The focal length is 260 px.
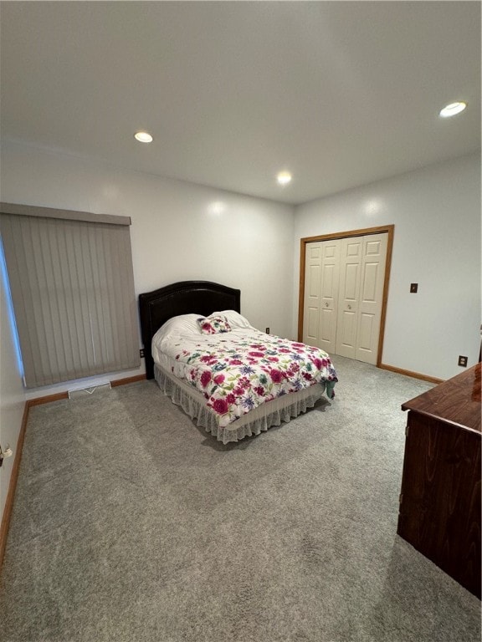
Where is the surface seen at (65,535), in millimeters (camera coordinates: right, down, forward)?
(-923, 1130, 1354)

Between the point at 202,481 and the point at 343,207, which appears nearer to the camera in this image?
the point at 202,481

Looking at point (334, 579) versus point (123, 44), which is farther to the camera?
point (123, 44)

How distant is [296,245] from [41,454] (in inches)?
175

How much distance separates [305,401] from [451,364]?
1.89m

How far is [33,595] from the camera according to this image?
109 centimetres

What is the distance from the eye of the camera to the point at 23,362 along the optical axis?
8.46 ft

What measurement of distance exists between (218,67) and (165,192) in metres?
1.94

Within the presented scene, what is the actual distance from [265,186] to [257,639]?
4.08 metres

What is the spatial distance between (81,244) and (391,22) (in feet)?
9.73

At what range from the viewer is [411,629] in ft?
3.21

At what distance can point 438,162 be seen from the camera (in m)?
2.89

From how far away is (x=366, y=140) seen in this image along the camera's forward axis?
240 centimetres

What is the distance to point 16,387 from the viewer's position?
2.24 m

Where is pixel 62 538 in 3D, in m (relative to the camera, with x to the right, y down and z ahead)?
(-0.93, 1.13, 1.34)

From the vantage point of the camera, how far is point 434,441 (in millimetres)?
1141

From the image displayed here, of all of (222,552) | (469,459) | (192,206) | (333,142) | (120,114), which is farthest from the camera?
(192,206)

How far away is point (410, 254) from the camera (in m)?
3.22

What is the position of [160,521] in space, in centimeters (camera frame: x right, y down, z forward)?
(-45, 111, 142)

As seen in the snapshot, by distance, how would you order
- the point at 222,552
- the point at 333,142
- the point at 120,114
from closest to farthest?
the point at 222,552, the point at 120,114, the point at 333,142

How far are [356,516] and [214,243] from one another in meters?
3.41

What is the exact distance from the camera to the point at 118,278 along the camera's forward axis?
3051 mm

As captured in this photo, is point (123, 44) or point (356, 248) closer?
point (123, 44)
